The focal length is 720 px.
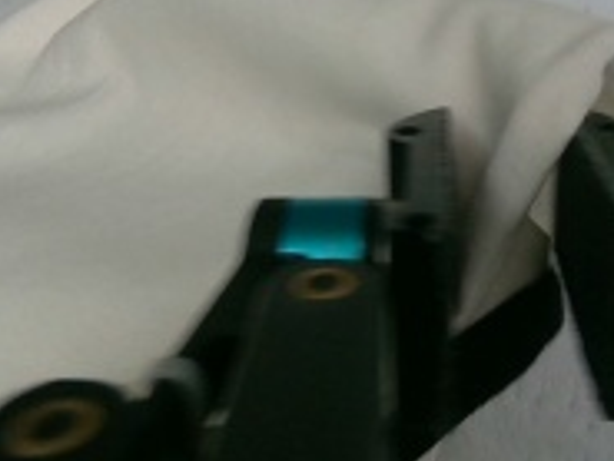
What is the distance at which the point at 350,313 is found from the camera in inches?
2.68

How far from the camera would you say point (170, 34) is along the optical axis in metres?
0.173

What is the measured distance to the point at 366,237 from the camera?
0.082 metres

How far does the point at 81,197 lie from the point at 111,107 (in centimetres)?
2.2

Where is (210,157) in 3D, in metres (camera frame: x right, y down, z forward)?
(-0.021, -0.017, 0.168)

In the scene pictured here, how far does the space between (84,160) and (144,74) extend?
24mm

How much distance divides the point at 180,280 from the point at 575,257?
8.9 cm

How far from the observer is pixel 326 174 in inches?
5.99

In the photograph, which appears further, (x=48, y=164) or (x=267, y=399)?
(x=48, y=164)

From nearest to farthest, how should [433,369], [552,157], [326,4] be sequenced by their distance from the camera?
1. [433,369]
2. [552,157]
3. [326,4]

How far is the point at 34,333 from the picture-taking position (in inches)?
6.22

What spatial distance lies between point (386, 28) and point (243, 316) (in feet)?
0.281

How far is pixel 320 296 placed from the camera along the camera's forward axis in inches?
2.81

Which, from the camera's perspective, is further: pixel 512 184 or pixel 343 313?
pixel 512 184

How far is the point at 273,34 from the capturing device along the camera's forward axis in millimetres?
157

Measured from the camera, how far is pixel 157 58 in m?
0.175

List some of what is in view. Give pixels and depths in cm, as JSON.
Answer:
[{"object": "cloth", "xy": [147, 140], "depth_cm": 17.4}]

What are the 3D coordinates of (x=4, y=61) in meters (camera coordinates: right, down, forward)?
(-0.078, -0.045, 0.203)
